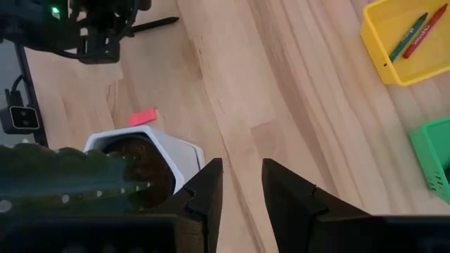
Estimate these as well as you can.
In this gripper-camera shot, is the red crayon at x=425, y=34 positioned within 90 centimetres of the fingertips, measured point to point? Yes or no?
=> Yes.
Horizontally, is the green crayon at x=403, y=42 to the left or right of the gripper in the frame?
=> Right.
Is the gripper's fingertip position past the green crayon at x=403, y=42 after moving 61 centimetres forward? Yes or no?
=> Yes.
